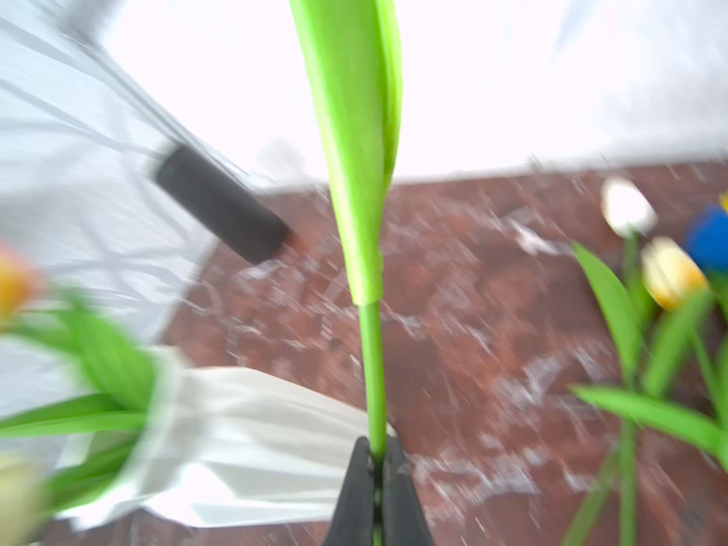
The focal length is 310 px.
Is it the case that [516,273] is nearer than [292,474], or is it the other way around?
[292,474]

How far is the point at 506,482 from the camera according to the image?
0.837ft

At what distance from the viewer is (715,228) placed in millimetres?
242

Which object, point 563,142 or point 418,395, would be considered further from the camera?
point 563,142

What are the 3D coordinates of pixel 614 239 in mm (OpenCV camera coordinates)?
(253, -32, 301)

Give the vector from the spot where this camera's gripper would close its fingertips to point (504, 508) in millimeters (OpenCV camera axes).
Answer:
(114, 130, 154)

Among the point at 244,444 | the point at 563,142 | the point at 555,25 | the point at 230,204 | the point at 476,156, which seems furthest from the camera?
the point at 230,204

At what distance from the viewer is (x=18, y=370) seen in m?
0.57

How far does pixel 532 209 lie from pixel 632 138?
0.439 feet

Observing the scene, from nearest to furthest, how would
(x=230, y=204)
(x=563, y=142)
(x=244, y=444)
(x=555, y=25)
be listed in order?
(x=244, y=444) → (x=555, y=25) → (x=563, y=142) → (x=230, y=204)

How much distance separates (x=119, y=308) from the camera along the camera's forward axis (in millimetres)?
681

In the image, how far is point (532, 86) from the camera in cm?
34.9

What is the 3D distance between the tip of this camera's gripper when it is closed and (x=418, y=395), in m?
0.25

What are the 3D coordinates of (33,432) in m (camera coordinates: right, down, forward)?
(-0.139, 0.063, 0.133)

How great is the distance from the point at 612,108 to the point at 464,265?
0.741ft

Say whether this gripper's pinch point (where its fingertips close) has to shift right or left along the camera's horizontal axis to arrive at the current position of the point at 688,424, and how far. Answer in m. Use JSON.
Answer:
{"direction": "right", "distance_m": 0.222}

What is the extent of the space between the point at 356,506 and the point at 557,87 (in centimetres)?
42.6

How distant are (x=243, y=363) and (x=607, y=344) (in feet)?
1.53

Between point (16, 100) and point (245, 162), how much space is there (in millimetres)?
368

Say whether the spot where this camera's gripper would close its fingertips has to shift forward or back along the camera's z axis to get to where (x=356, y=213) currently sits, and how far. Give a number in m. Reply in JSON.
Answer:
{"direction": "back", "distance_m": 0.030}

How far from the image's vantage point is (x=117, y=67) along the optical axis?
61.3 centimetres

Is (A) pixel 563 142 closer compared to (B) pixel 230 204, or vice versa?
(A) pixel 563 142

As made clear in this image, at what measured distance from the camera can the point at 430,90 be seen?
405 millimetres

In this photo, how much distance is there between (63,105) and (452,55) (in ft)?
2.29

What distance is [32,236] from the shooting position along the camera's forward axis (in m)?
0.57

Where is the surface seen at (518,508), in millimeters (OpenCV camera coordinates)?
(126, 178, 243)

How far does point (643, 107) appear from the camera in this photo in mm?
319
